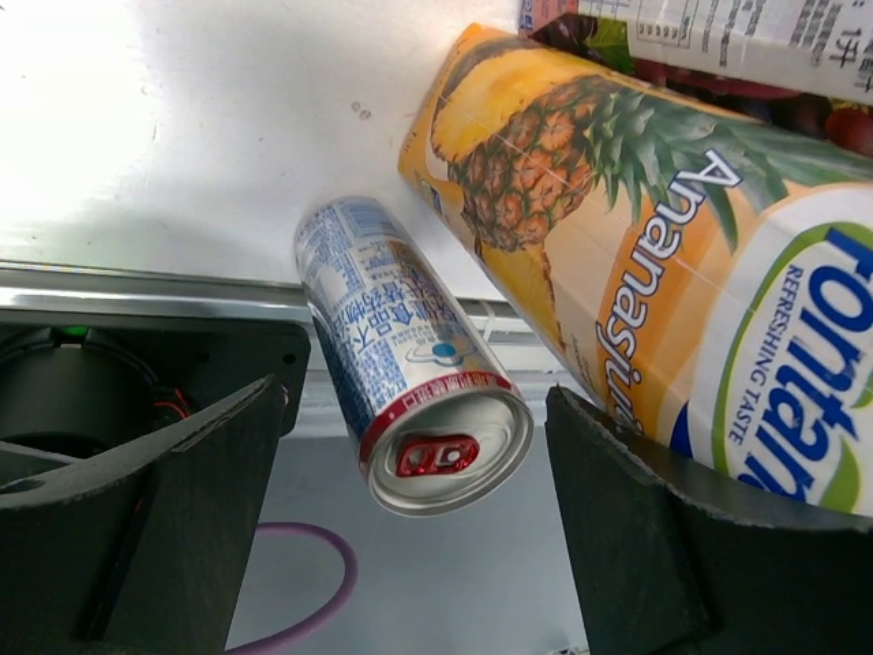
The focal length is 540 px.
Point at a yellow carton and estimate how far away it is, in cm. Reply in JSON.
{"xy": [679, 242], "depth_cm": 10.4}
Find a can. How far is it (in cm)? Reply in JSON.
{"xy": [434, 412], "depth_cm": 14.0}
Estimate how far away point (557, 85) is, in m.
0.152
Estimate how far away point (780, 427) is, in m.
0.084
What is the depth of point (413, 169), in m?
0.220
